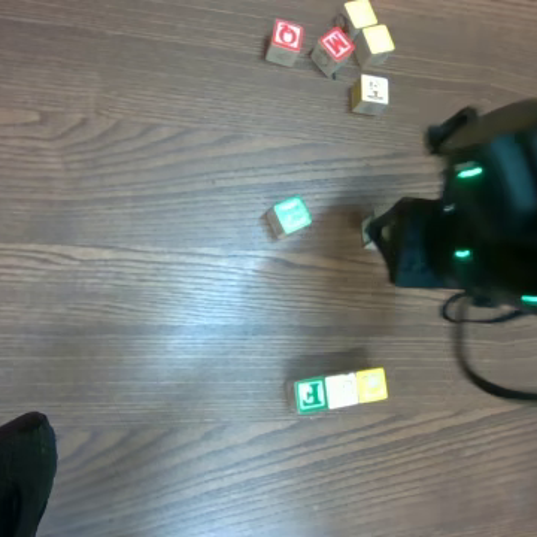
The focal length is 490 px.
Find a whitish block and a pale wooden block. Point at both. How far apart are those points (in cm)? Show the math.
Whitish block: at (375, 39), depth ≈ 51.7 cm
Pale wooden block: at (334, 46), depth ≈ 50.2 cm
Difference in the image plane ≈ 4.7 cm
Depth difference = 51.7 − 50.2 = 1.5 cm
Total distance = √(difference in the image plane² + depth difference²) = √(4.7² + 1.5²) = 4.9 cm
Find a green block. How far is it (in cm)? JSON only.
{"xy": [308, 388], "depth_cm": 44.3}
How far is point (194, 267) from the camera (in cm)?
45.8
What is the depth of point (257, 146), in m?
0.494
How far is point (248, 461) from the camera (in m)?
0.448
